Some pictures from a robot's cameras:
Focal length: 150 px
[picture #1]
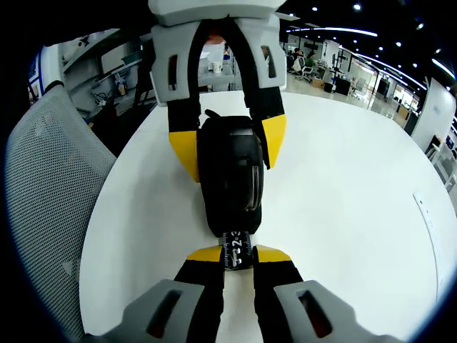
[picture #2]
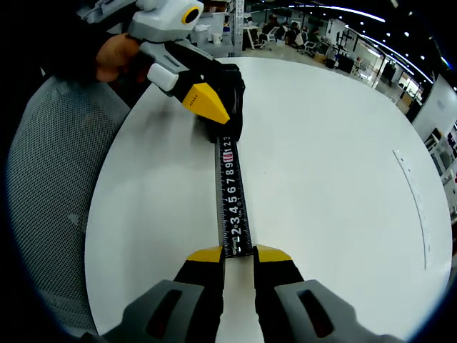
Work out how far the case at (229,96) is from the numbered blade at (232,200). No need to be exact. 11cm
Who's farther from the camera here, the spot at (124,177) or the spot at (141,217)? the spot at (124,177)
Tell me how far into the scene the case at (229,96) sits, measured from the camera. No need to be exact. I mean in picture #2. 15cm
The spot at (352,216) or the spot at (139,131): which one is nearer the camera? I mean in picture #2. the spot at (352,216)
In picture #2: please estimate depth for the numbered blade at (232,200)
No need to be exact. 14cm
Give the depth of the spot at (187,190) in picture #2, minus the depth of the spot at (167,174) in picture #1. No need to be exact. -3cm
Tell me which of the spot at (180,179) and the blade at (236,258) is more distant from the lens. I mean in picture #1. the spot at (180,179)
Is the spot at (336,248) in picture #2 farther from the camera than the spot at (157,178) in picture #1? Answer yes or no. no
